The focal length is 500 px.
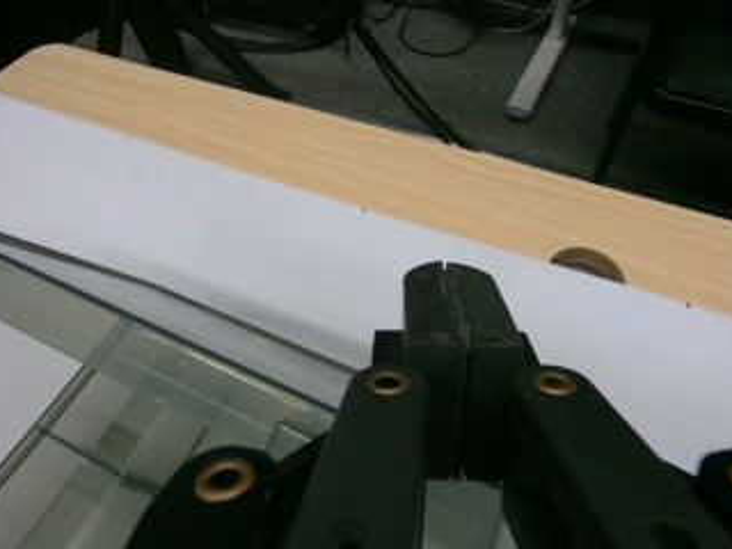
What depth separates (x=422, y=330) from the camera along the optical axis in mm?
83

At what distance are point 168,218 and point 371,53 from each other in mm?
1358

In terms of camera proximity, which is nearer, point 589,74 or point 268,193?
point 268,193

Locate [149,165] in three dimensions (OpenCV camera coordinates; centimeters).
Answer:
(-15.5, -7.9, 37.0)

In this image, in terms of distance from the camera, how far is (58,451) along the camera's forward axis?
0.23 m

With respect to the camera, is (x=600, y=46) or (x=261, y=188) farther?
(x=600, y=46)

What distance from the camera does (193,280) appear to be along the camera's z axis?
1.021ft

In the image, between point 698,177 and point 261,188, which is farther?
point 698,177

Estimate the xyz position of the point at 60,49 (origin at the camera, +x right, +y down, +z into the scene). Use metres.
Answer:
(-0.296, -0.220, 0.503)

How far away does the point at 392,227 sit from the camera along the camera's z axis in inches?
12.57

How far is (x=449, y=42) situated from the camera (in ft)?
5.04

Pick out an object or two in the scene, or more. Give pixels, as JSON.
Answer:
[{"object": "lid", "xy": [76, 367]}]

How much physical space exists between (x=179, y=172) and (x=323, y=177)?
4.02 inches

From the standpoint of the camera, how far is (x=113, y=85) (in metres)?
0.46

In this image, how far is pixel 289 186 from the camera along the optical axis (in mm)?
378

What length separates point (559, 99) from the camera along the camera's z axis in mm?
1357

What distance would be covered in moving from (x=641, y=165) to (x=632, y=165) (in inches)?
0.90

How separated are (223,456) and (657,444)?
0.783 feet
